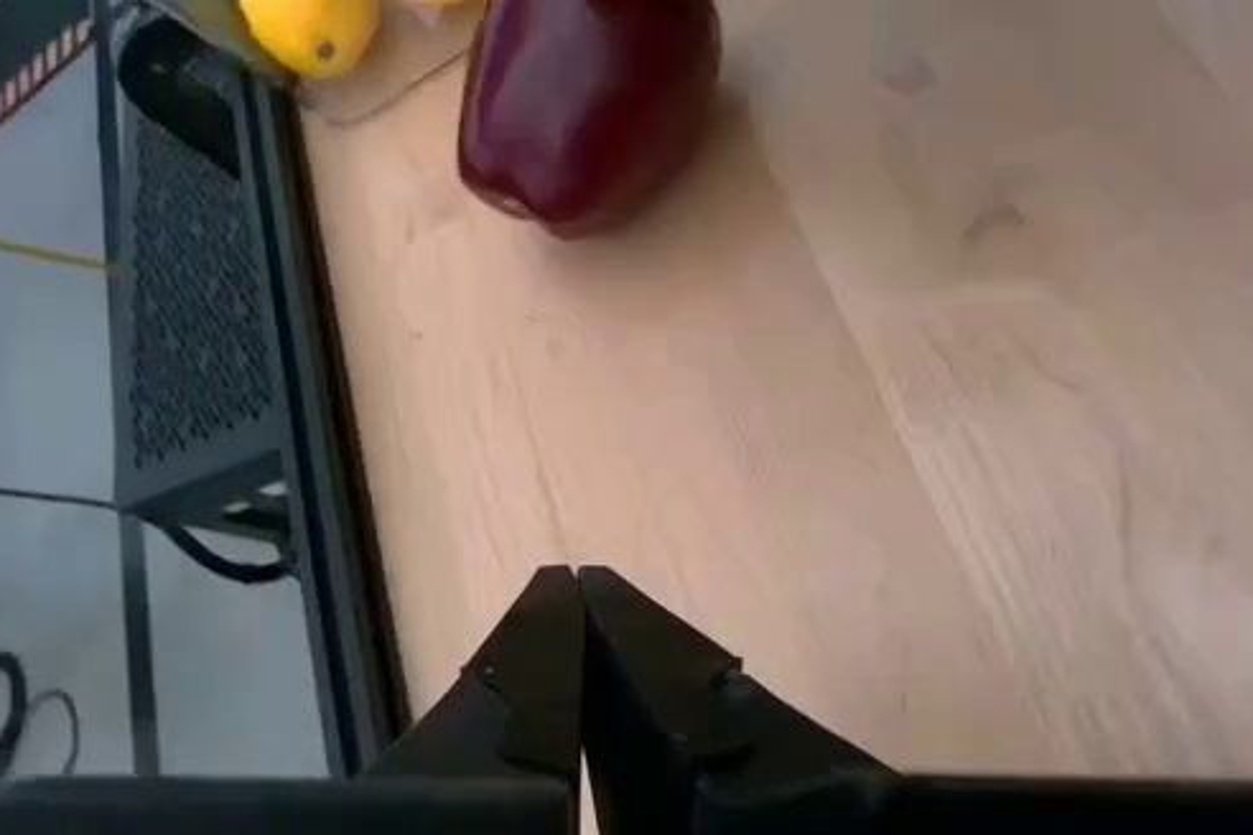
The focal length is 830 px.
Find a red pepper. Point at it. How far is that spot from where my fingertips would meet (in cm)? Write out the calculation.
Where the fingertips would meet: at (586, 610), depth ≈ 11.0 cm
Red pepper: at (592, 77), depth ≈ 21.3 cm
Forward = object depth - fingertip depth = 21.3 - 11.0 = 10.3 cm
Right of the fingertips ≈ 1.1 cm
Down from the fingertips ≈ -12.0 cm
Straight-line distance = √(forward² + right² + down²) = √(10.3² + 1.1² + (-12.0)²) = 15.9 cm
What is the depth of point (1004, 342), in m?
0.20
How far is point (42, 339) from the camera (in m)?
1.95
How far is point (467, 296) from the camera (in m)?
0.28
